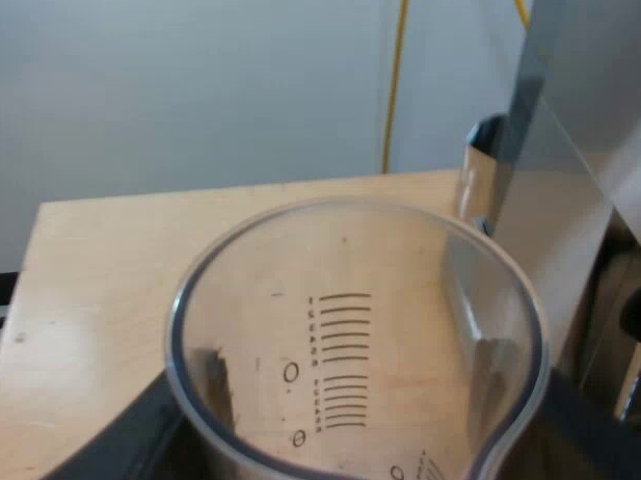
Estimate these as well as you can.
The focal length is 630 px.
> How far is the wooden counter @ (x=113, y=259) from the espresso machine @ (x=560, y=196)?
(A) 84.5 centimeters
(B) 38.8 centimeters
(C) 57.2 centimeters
(B)
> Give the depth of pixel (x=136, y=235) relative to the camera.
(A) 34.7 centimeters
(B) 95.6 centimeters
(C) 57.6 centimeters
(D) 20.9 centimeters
(C)
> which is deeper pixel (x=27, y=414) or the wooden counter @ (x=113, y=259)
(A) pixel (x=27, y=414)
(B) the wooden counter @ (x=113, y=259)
(B)
